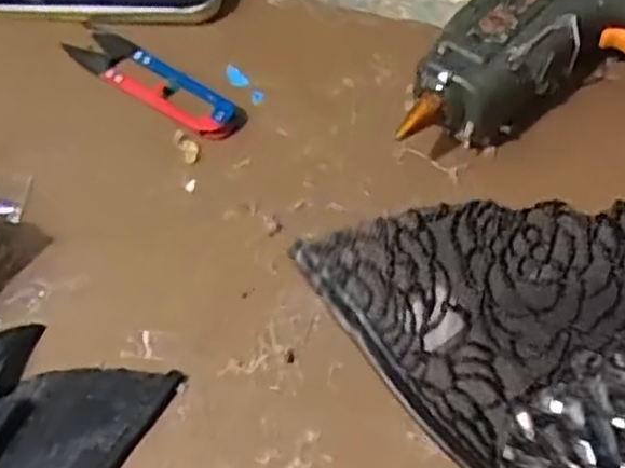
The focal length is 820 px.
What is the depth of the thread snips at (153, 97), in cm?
40.6
